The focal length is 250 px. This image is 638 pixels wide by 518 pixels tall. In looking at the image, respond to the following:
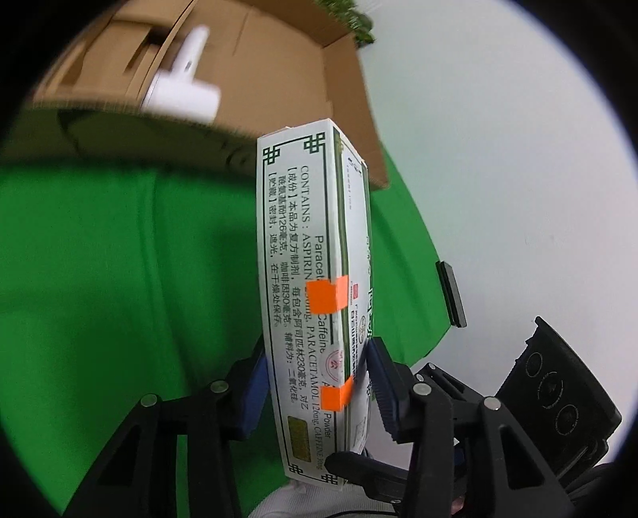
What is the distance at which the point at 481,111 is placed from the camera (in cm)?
46.8

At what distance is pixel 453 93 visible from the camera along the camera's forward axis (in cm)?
51.4

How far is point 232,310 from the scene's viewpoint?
0.155m

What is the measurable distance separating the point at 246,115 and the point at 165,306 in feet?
0.618

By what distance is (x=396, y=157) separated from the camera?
0.664m

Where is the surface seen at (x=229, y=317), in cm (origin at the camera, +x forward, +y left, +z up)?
(15.1, 5.9, -3.1)

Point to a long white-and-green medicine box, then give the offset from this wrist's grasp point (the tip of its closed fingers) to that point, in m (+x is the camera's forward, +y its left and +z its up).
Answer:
(309, 279), offset (-0.037, 0.004, 0.031)

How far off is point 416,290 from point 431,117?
1.789ft

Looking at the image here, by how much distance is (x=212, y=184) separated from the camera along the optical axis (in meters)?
0.174

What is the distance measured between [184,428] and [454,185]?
0.692 metres

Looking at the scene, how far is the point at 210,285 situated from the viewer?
0.488 ft

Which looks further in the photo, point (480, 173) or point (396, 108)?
point (396, 108)

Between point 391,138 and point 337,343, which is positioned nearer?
point 337,343

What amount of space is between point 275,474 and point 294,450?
5.0 centimetres

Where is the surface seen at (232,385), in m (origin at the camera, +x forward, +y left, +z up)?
(0.078, 0.032, -0.042)

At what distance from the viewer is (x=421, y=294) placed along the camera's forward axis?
397 mm

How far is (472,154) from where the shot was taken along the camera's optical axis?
0.510 meters
